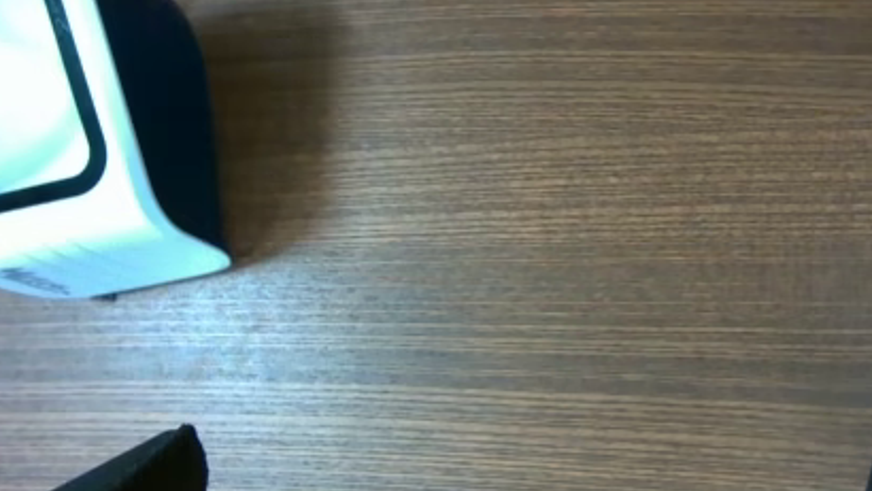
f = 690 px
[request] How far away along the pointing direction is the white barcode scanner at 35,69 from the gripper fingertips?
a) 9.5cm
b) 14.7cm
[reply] b
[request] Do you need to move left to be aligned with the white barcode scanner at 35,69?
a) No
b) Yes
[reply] b
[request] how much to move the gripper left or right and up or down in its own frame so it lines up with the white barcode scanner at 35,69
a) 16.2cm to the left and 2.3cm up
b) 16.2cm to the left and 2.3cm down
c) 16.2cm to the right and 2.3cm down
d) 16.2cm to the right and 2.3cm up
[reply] a
